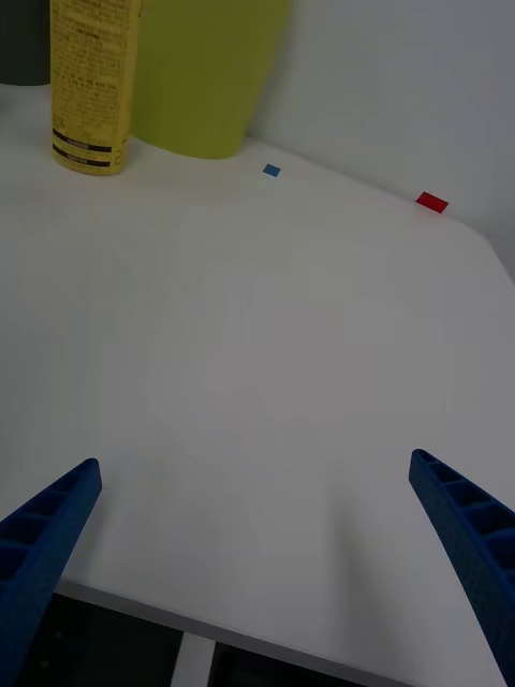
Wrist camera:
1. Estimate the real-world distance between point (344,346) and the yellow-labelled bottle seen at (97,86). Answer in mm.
279
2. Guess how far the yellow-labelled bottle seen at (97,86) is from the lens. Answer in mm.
326
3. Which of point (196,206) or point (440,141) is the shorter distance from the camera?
point (196,206)
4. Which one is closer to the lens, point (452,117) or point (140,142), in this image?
point (140,142)
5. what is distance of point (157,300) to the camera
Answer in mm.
283
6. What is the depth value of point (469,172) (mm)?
607
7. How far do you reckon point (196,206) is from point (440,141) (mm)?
395
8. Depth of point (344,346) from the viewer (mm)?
312
